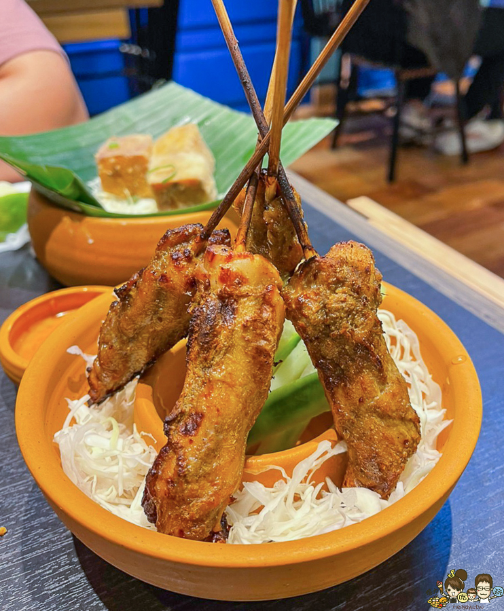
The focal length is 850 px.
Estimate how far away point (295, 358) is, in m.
0.404
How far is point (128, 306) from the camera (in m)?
0.385
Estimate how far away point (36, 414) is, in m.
0.362
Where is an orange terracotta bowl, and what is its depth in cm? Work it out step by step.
Location: (246, 561)
Opposite edges: (36, 479), (457, 479)
Apparent span = 457 - 36 = 421 px
True span ≈ 15.7 cm
Distance = focal length * true span / apparent span = 850 * 15.7 / 421 = 31.7 cm
